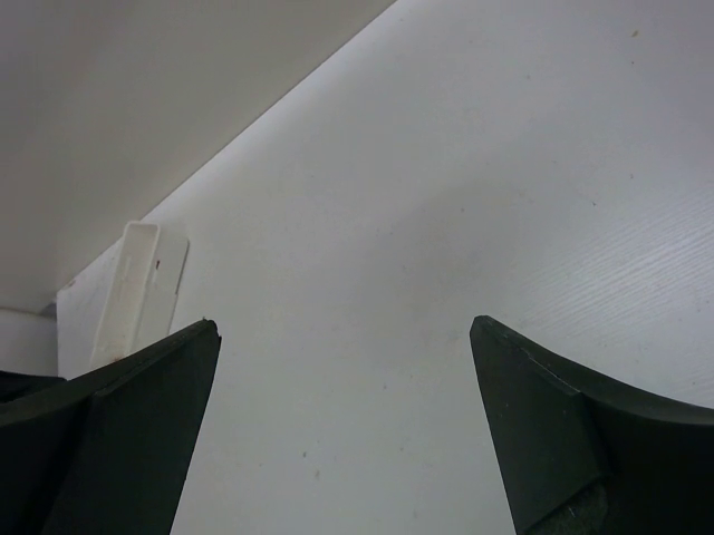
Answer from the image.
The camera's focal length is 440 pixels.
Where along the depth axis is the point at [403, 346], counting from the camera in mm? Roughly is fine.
463
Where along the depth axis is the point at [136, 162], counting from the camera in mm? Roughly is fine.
682
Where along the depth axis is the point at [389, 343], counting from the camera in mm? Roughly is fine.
473
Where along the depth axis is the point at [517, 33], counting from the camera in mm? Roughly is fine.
475
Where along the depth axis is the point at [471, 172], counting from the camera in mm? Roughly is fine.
468
